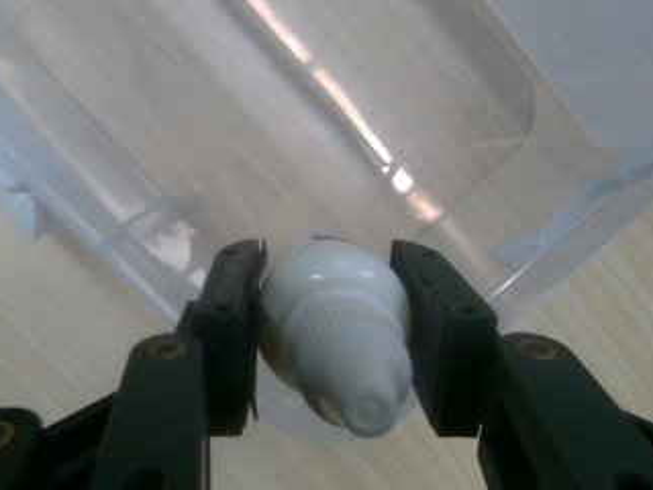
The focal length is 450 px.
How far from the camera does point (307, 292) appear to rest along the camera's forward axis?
3.31 inches

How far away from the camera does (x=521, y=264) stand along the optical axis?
248 millimetres

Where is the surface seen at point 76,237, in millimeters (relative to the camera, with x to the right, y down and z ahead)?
(-129, -4, 217)

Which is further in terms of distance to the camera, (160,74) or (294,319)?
(160,74)

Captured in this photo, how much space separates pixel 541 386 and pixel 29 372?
25.2 centimetres

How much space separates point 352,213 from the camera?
0.766 ft

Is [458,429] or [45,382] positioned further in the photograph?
[45,382]

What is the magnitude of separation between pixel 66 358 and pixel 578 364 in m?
0.239

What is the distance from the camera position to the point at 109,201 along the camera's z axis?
21.6cm

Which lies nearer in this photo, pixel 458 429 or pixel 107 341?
pixel 458 429

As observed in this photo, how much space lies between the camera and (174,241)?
0.733 ft

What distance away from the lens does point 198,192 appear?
0.727 ft

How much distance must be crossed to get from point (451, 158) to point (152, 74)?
157 millimetres

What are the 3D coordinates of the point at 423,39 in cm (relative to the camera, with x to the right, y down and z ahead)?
(4.8, -10.2, 22.5)

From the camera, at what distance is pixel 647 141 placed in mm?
249

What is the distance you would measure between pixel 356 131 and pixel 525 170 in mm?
92

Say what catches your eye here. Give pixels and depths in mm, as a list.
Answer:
- small white bottle [335,329]: 74 mm

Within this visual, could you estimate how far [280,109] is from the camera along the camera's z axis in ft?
0.724
